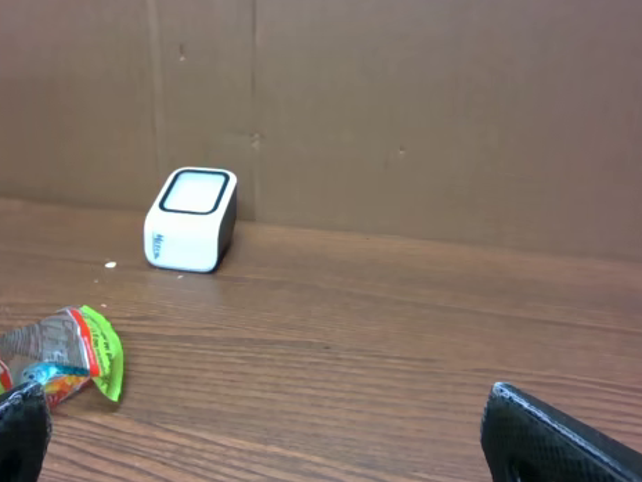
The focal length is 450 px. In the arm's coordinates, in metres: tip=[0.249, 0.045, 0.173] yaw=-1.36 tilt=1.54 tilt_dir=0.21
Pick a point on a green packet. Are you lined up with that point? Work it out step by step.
Green packet: pixel (62, 352)
Spot straight below the gripper: below the picture
Error right in the picture ≈ -0.148 m
Error up in the picture ≈ 0.190 m
Picture right, in the arm's axes = (cos(yaw), sin(yaw)) = (cos(-1.36), sin(-1.36)) = (0.209, -0.978)
Picture up, in the arm's axes = (-sin(yaw), cos(yaw)) = (0.978, 0.209)
Move = error right × picture right + error up × picture up = -0.148 × (0.209, -0.978) + 0.190 × (0.978, 0.209) = (0.155, 0.184) m
Target = tip + move = (0.249, 0.045) + (0.155, 0.184) = (0.404, 0.229) m
Length of the move = √(0.155² + 0.184²) = 0.241 m
Lined up (within 0.02 m)? 0.241 ≥ 0.02, so no
